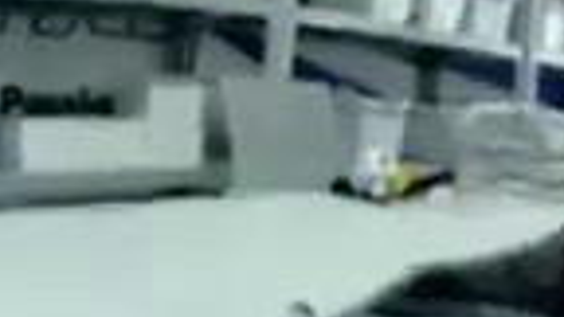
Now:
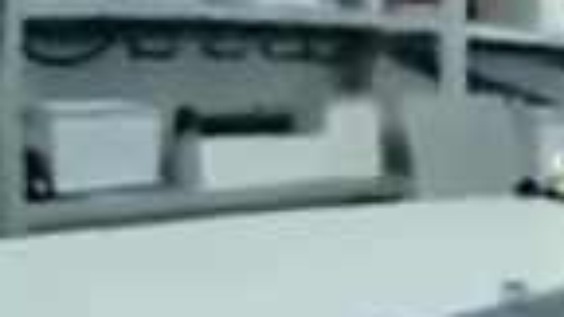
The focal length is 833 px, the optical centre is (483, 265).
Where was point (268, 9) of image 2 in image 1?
out of view
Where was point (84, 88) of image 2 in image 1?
out of view
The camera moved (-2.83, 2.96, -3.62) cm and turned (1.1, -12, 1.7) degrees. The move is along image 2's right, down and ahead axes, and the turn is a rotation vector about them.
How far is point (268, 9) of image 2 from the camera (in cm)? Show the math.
In image 1: out of view, so can't triangulate
Depth by eye ≈ 238.5 cm
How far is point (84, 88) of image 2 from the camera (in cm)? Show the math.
In image 1: out of view, so can't triangulate
Depth by eye ≈ 261.2 cm
